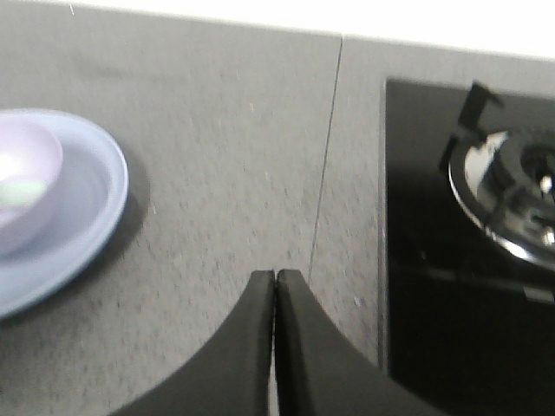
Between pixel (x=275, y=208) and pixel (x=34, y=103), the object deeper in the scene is pixel (x=34, y=103).
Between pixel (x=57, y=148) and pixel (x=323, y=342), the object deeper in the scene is pixel (x=57, y=148).
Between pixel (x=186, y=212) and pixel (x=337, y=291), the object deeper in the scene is pixel (x=186, y=212).
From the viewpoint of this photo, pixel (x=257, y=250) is 340 mm away.
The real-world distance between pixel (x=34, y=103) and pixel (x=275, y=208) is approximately 315 mm.
